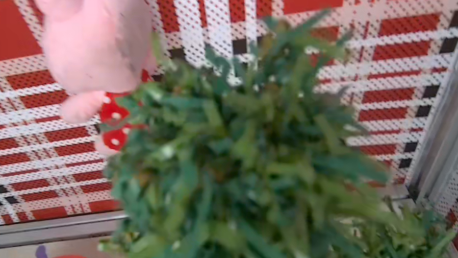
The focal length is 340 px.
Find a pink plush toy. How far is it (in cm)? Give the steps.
Position in the image: (96, 45)
Opposite edges: (44, 52), (150, 23)
Size in the image = √((150 − 44)² + (52 − 23)²) = 110 px
Real size ≈ 10.4 cm
Distance = focal length × real size / size in the image = 340 × 10.4 / 110 = 32.1 cm
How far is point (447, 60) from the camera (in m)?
0.44
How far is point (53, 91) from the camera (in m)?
0.47
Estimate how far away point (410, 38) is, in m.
0.42
